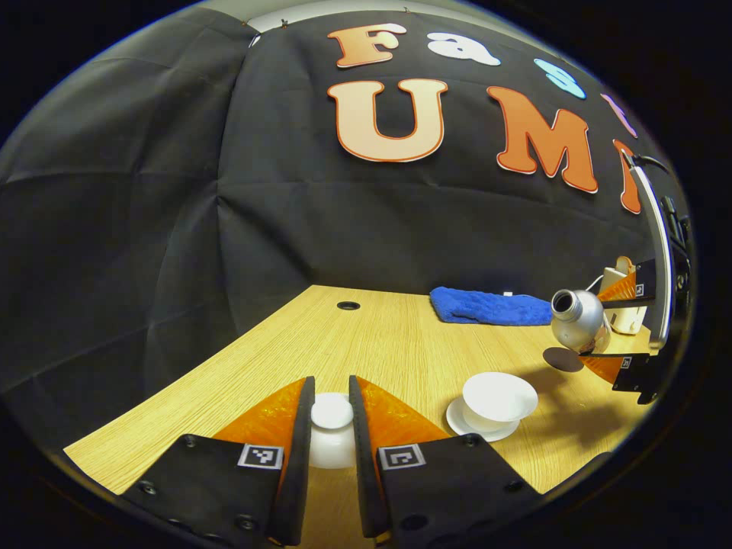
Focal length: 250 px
> What's nearer the camera in this picture, point x=484, y=248 or the open cup at x=497, y=398?
A) point x=484, y=248
B) the open cup at x=497, y=398
B) the open cup at x=497, y=398
> Find which of point x=473, y=412 and the lid at x=332, y=438 lies farther from the camera.
A) point x=473, y=412
B) the lid at x=332, y=438
A) point x=473, y=412
> How far away from the viewer does point x=181, y=335 sit?
A) 0.747 metres
B) 0.430 metres
B) 0.430 metres
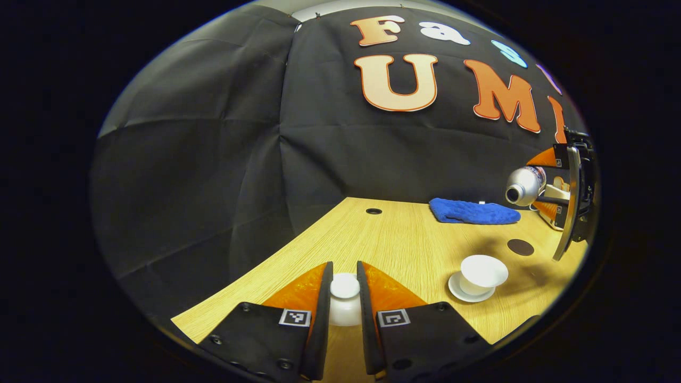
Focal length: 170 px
> What's nearer the camera in this picture, the wooden table at x=393, y=244 or point x=335, y=86?
A) the wooden table at x=393, y=244
B) point x=335, y=86
A) the wooden table at x=393, y=244
> Find which of point x=471, y=185 and point x=433, y=235 lies farther from the camera.
A) point x=433, y=235
B) point x=471, y=185
B) point x=471, y=185
> How far away from the viewer does point x=230, y=199 sit?
A) 0.411 metres
B) 0.256 metres
A) 0.411 metres
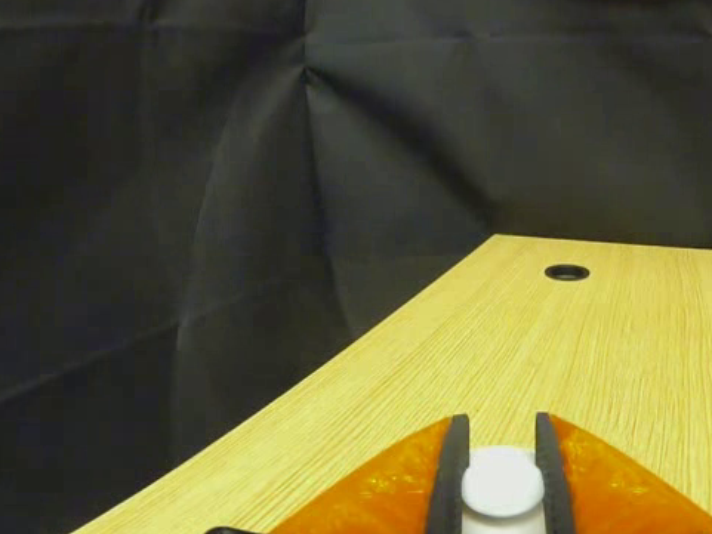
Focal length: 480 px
> What's nearer the camera in this picture, point x=290, y=333 or the tabletop at x=609, y=355?
A) point x=290, y=333
B) the tabletop at x=609, y=355
B) the tabletop at x=609, y=355
> Find which of point x=163, y=354 and point x=600, y=435 lies farther from the camera.
A) point x=163, y=354
B) point x=600, y=435
A) point x=163, y=354
> How far away from the viewer does point x=335, y=311 sit?
A) 1.445 metres
B) 0.785 metres
B) 0.785 metres
